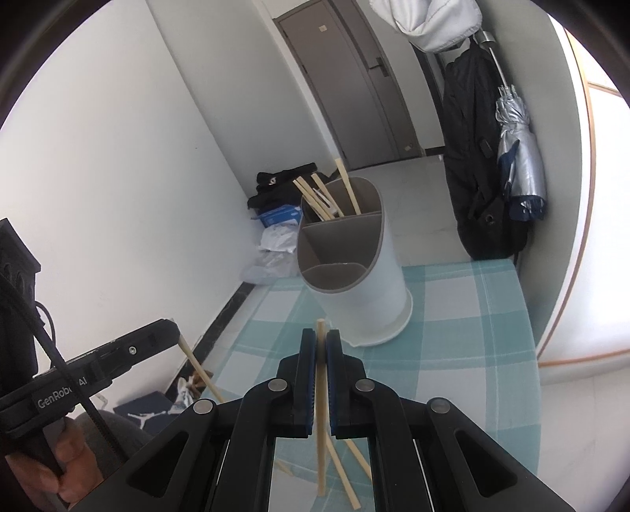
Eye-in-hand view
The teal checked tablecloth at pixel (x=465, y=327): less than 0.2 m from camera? no
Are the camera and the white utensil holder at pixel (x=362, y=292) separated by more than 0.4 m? no
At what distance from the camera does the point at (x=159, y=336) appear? 0.126 m
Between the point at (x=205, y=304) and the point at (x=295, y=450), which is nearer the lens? the point at (x=295, y=450)
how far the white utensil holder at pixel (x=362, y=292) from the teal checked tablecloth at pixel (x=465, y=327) 0.140 m
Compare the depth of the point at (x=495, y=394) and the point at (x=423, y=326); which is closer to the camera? the point at (x=495, y=394)
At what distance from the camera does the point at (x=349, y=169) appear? 2.528 m
